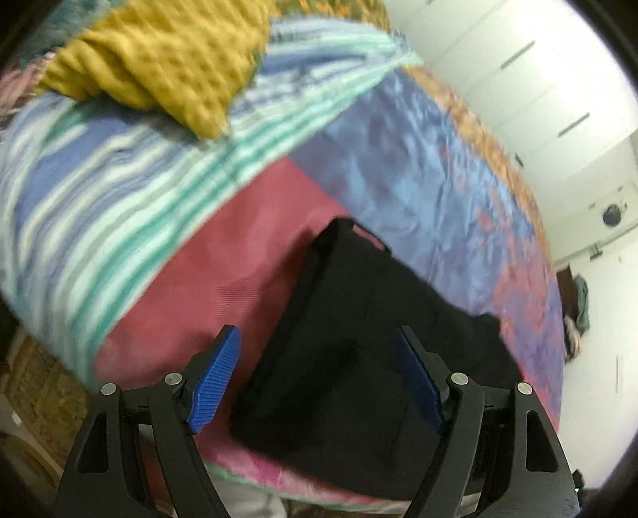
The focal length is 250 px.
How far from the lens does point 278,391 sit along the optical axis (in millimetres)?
111

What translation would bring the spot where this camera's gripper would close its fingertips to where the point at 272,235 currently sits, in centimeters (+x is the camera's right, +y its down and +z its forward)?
(-3.0, -5.5, 4.1)

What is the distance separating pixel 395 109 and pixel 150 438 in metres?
0.539

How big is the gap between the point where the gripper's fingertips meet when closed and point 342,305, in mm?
20

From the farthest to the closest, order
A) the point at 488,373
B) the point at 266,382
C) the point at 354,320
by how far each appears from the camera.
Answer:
the point at 488,373
the point at 354,320
the point at 266,382

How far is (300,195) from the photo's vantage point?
201mm

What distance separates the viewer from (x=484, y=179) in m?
0.518

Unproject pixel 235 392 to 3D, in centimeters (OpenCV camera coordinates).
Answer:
(-4.7, 7.7, 12.5)

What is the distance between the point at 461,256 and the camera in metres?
0.316

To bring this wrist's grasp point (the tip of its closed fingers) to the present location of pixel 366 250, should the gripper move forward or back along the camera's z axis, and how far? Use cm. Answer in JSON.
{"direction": "forward", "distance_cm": 2.4}

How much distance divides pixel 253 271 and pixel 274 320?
3.4 centimetres

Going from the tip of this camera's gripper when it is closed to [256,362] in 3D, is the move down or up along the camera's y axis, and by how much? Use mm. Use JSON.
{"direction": "down", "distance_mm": 25}

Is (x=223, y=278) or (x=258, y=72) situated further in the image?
(x=258, y=72)

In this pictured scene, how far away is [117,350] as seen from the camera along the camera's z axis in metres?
0.098

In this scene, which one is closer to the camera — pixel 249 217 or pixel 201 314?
pixel 201 314

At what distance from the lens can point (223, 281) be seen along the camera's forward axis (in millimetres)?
142

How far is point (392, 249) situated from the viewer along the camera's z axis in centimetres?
24.3

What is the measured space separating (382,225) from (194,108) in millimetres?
211

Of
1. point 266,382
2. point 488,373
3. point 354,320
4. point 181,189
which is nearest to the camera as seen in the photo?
point 266,382

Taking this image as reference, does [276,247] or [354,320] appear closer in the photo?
[354,320]

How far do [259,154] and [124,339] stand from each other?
0.581 feet

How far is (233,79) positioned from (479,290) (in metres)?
0.410

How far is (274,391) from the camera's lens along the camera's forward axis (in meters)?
0.110

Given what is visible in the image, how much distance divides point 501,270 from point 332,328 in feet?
1.464

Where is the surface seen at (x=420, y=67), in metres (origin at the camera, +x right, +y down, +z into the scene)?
(0.503, -0.932, 0.804)

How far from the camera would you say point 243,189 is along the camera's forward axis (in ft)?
0.579

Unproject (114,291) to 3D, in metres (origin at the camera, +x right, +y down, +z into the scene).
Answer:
(-0.115, 0.016, 0.105)
